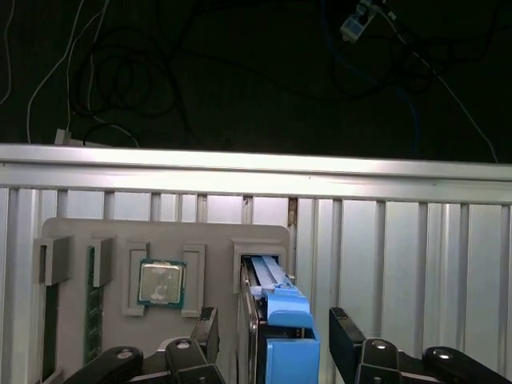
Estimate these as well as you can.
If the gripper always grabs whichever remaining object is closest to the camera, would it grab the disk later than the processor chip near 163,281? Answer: no
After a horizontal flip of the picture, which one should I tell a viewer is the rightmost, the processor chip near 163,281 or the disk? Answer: the processor chip
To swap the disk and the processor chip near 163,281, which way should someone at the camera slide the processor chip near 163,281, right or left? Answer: right
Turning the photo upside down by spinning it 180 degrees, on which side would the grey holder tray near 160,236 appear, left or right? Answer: right
